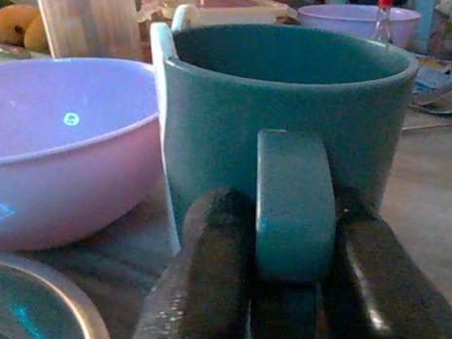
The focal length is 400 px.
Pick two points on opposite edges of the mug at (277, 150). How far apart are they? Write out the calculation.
True size ~ 6.8 cm
Edges: (162, 134), (388, 167)
Size in pixels = sqrt((388 - 162)**2 + (167 - 134)**2) = 228 px
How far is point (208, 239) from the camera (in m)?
0.068
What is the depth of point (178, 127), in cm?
10.6
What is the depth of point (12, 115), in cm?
23.2
